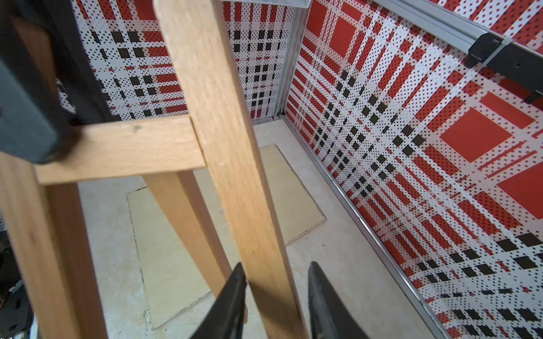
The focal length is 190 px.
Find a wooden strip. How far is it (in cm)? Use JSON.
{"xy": [191, 20], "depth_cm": 5.7}
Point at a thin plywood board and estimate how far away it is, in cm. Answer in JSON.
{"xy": [174, 283], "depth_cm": 41.2}
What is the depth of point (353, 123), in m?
0.563
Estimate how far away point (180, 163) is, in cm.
6.9
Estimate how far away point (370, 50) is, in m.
0.453
